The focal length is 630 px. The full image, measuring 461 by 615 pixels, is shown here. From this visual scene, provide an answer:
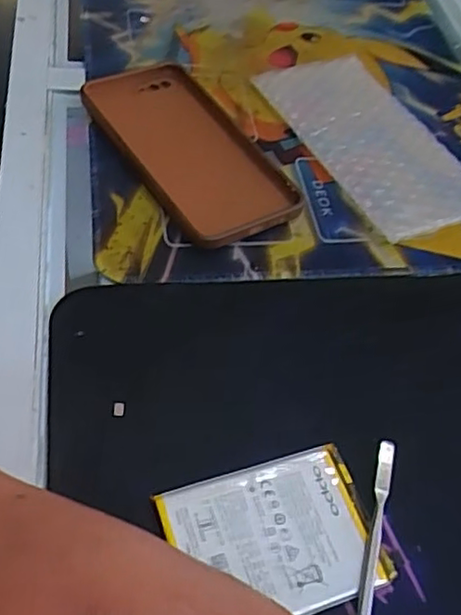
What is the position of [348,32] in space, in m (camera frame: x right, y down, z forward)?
(0.095, -0.222, 0.512)

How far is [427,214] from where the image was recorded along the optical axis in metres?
0.38

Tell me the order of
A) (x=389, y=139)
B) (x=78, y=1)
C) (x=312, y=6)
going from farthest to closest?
(x=312, y=6)
(x=78, y=1)
(x=389, y=139)

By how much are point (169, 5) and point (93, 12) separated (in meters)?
0.06

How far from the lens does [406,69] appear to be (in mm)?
485

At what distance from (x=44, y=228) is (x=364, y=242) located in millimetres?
186

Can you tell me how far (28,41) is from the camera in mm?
467

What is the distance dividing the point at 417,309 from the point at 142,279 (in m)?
0.15

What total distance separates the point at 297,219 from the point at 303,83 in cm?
12.7

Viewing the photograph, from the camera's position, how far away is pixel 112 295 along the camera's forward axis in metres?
0.33

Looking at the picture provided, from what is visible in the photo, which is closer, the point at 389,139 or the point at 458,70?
the point at 389,139

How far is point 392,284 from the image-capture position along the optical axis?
0.36m

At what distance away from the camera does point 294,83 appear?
1.454 ft

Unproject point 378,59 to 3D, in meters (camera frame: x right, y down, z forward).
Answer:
(0.114, -0.191, 0.489)

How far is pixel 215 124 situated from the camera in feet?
1.35

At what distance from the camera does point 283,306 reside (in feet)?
1.13

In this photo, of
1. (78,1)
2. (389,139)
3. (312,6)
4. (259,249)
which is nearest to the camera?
(259,249)

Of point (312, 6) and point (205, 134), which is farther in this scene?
point (312, 6)

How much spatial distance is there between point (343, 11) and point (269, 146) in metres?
0.20

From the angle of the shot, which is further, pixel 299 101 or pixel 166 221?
pixel 299 101

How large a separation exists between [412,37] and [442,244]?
0.791 ft

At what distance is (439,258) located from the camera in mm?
370

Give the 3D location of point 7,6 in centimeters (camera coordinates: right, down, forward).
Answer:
(-42.3, -57.1, 120.4)
